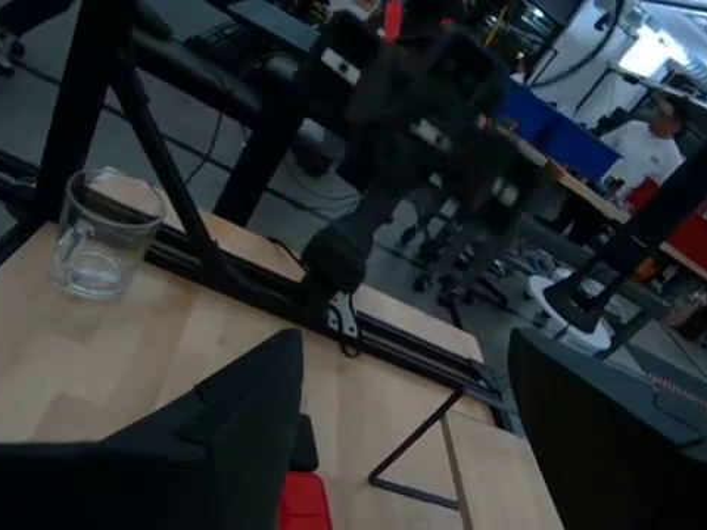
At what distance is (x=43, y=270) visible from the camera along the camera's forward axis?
0.550m

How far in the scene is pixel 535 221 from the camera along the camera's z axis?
261.5cm

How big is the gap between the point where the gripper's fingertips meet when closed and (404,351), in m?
0.690

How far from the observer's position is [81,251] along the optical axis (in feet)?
1.675

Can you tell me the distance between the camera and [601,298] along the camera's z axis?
5.956 feet

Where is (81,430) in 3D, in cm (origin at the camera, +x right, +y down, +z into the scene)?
(-24.8, 15.1, 43.8)

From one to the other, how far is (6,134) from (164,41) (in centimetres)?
143.6

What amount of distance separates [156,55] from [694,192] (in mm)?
1664

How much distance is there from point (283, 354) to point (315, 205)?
2846 mm

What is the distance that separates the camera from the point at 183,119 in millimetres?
2686

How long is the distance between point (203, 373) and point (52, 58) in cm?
278.4

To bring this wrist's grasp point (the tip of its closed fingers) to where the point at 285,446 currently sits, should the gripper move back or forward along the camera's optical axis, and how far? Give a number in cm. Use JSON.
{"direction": "back", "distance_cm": 1.9}

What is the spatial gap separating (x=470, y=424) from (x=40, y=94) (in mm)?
2601

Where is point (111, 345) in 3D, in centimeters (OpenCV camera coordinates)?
(-26.3, 8.7, 52.2)

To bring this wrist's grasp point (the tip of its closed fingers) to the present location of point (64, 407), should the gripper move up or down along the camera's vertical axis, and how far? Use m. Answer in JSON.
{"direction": "down", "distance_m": 0.113}

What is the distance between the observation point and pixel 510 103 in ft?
8.021

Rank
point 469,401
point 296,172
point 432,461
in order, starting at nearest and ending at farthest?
1. point 432,461
2. point 469,401
3. point 296,172

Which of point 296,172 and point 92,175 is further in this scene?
point 296,172

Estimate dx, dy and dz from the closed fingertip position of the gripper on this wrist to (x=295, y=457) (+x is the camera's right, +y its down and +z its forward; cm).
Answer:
(-6.5, 15.5, 32.5)

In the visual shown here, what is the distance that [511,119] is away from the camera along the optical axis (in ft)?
8.157

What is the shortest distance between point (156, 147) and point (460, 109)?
14.96 inches

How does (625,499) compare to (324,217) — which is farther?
(324,217)

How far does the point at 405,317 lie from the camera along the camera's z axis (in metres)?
0.884

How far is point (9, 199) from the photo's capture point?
1.926 feet

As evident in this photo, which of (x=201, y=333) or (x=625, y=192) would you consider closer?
(x=201, y=333)

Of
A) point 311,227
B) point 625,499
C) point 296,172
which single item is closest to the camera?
point 625,499

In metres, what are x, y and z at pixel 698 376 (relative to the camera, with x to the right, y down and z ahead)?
(3.038, 0.977, 4.116)
